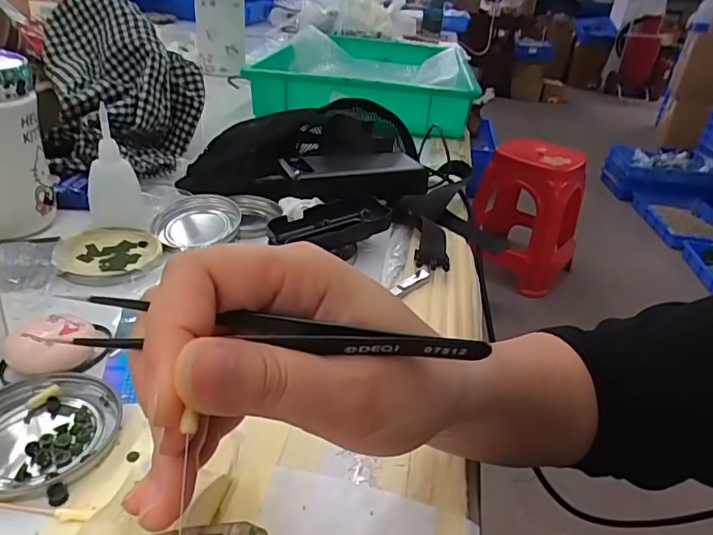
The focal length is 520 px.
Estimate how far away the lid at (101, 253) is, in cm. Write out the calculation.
Opposite edges: (52, 255), (162, 255)
Actual size ≈ 9.1 cm
Apparent size = 162 - 52 = 110 px
Distance from the camera = focal length · actual size / apparent size = 520 · 9.1 / 110 = 43.0 cm
